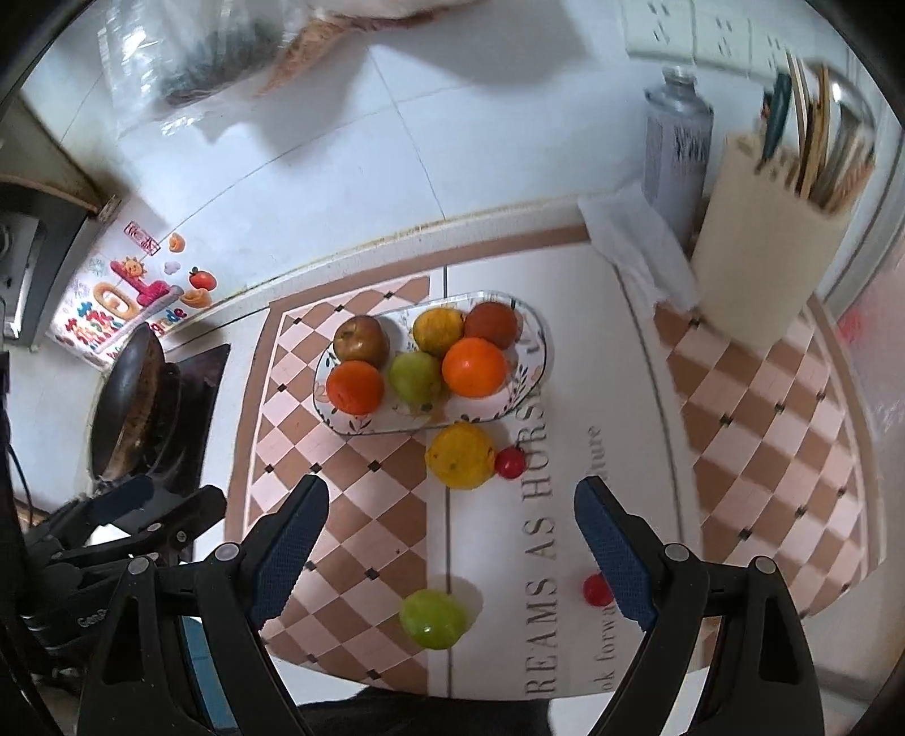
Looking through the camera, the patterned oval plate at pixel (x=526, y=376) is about 14 inches away.
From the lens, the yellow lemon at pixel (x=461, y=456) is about 12 inches away.
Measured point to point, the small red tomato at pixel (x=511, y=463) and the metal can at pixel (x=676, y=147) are 15 inches apart.
